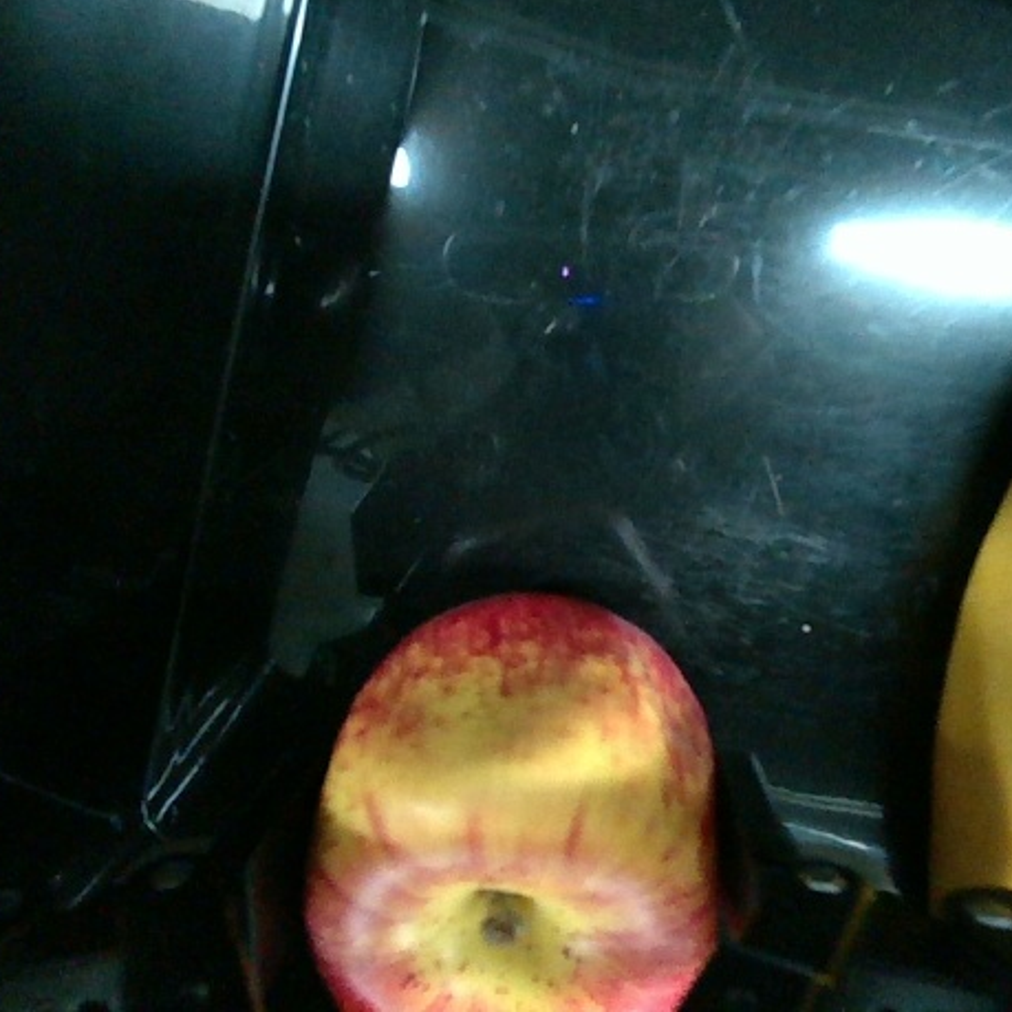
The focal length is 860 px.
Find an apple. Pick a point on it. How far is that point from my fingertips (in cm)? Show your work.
Where the fingertips would meet: at (520, 815), depth: about 16.4 cm
Apple: at (514, 834), depth: about 11.8 cm
Ahead = object depth - fingertip depth = 11.8 - 16.4 = -4.6 cm
Right of the fingertips: about 0.2 cm
Down from the fingertips: about -1.5 cm
Straight-line distance = sqrt(ahead^2 + right^2 + down^2) = sqrt((-4.6)^2 + 0.2^2 + (-1.5)^2) = 4.8 cm
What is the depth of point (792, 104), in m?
0.152
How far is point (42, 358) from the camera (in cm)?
16.9
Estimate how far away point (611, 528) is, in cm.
17.3
